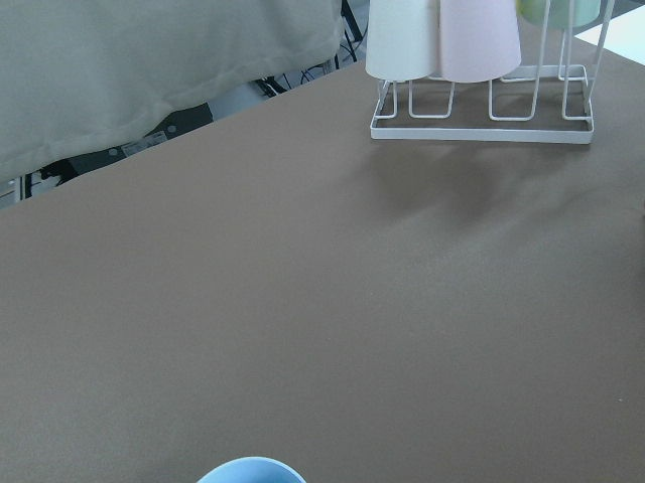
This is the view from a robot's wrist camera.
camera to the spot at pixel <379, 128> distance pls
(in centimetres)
52.3 centimetres.

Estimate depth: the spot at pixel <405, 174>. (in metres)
Its depth is about 0.483 metres.

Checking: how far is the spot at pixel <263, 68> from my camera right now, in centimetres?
It's 118.2 centimetres away.

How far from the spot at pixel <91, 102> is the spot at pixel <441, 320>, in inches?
Roughly 39.5 inches in a straight line.

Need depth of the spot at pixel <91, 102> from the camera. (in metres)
Looks like 1.057 metres.

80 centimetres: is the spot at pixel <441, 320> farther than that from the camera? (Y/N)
N

